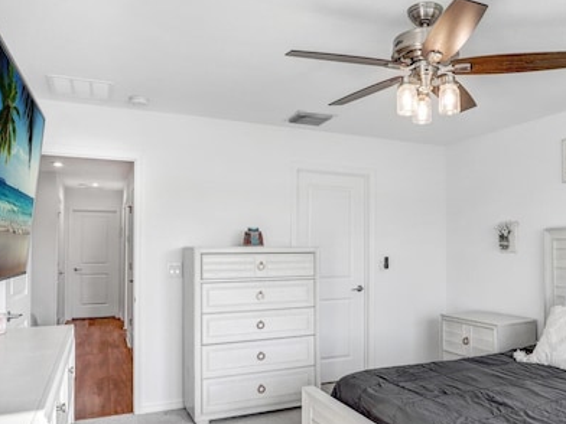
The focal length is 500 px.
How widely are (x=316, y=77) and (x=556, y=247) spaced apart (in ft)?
7.49

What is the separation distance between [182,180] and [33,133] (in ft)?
6.57

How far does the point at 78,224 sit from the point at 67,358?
8.16 m

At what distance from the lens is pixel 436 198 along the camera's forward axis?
513 cm

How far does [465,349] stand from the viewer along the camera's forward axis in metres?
4.00

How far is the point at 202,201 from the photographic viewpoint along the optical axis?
428cm

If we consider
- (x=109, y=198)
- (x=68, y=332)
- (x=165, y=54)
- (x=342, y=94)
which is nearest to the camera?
(x=68, y=332)

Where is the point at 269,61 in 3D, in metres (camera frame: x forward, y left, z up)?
(3.01, 0.07, 0.87)

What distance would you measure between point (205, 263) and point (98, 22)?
176 cm

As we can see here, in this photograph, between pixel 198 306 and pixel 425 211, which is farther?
pixel 425 211

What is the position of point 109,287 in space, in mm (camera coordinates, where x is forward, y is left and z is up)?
(9695, 3169, -1422)

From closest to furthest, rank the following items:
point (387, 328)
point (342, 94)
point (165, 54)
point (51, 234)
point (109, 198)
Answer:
point (165, 54)
point (342, 94)
point (387, 328)
point (51, 234)
point (109, 198)

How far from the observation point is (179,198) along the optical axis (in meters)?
4.23

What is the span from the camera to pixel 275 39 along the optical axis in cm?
270

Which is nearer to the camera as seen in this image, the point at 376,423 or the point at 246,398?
the point at 376,423

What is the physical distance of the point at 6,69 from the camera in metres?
1.67

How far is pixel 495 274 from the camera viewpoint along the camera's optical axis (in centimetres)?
438

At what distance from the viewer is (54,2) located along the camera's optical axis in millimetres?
2421

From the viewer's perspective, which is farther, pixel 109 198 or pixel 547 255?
pixel 109 198

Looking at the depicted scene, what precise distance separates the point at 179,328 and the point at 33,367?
2544 mm

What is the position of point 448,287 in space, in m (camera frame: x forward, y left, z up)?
(5.04, -1.72, -0.79)

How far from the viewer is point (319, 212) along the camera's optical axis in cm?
471

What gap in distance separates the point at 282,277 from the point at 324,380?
4.28 ft
